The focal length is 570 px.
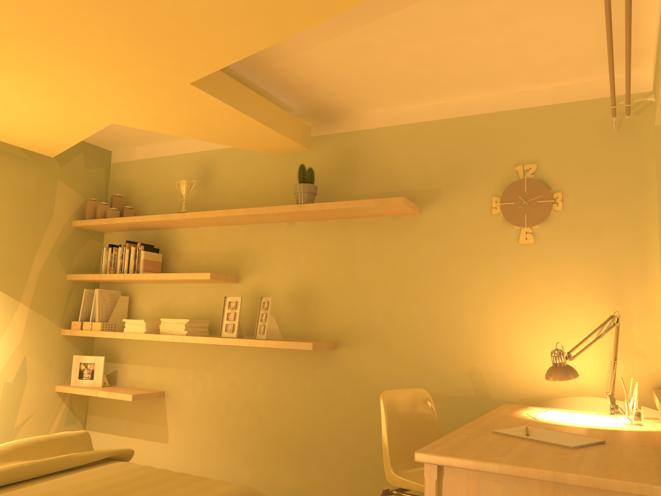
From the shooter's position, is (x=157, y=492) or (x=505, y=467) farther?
(x=157, y=492)

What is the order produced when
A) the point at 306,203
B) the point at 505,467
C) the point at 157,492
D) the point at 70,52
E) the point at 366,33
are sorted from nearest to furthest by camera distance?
the point at 505,467 < the point at 157,492 < the point at 70,52 < the point at 366,33 < the point at 306,203

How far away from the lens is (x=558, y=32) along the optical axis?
254 cm

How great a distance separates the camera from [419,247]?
3315mm

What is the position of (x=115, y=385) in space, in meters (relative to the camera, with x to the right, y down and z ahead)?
(-1.59, 1.02, 4.24)

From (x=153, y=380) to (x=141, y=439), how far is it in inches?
16.7

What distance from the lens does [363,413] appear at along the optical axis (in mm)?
3330

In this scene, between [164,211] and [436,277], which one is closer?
[436,277]

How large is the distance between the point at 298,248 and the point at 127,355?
1.61m

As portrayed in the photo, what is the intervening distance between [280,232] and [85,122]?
1.33 metres

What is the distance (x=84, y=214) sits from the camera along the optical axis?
14.3 ft

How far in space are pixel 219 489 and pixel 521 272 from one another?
1846 millimetres

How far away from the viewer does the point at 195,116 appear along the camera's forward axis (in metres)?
3.06

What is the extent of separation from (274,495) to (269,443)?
31 cm

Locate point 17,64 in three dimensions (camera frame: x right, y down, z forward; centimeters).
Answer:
(-138, -80, 252)

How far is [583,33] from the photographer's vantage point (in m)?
2.54

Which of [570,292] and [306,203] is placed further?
[306,203]

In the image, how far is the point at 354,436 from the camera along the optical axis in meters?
3.33

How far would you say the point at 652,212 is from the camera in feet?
9.17

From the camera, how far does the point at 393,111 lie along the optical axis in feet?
11.5

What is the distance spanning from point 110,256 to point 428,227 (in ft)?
7.60

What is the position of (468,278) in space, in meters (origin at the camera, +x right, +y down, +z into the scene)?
(0.76, 0.17, 3.16)

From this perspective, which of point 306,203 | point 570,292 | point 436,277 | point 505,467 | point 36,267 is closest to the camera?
point 505,467
